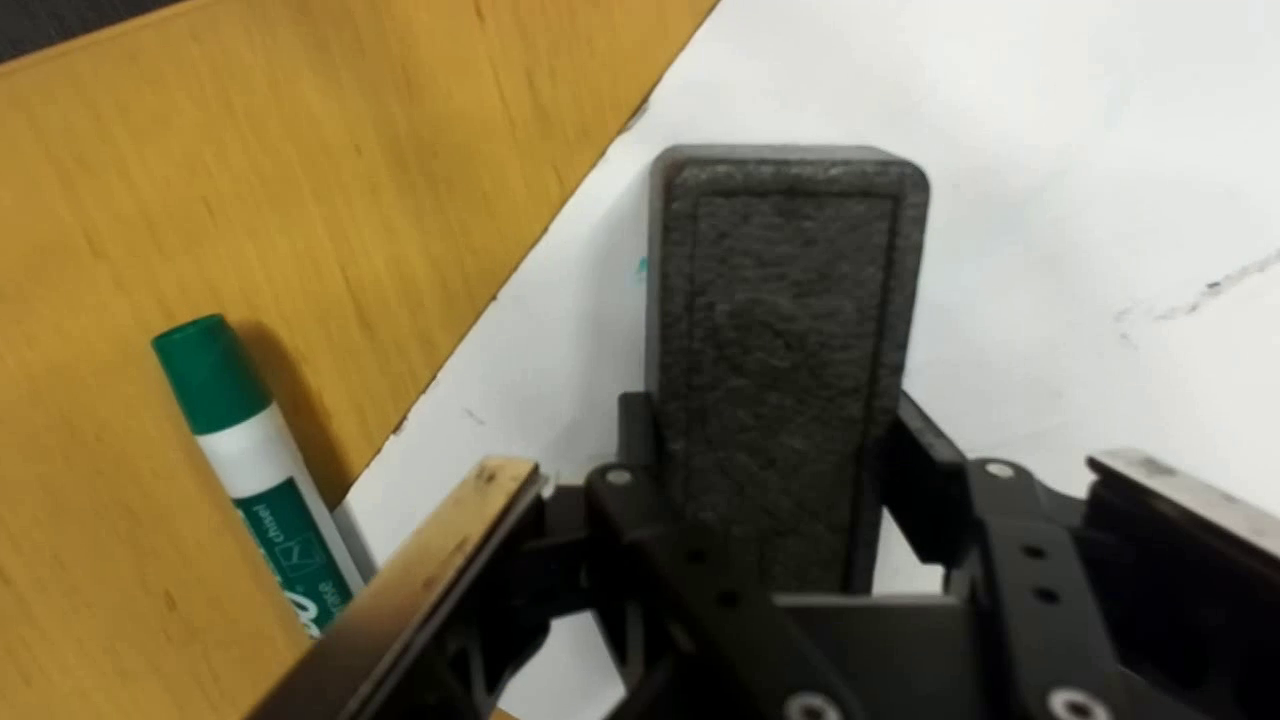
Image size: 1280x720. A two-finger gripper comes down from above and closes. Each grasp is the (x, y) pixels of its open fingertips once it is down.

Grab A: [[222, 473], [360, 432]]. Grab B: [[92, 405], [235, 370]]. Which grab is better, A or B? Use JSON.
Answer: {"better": "A", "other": "finger_hits_object"}

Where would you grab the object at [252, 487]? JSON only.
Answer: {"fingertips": [[135, 430], [429, 450]]}

